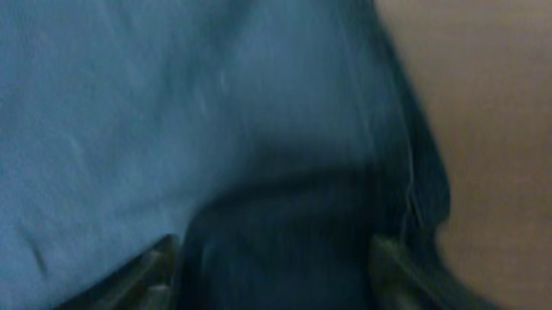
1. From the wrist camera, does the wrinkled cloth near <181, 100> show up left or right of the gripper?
left
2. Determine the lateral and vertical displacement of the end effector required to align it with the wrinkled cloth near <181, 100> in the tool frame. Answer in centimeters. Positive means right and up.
(-4.3, 4.0)
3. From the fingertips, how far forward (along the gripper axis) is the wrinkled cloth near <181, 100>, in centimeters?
5.7
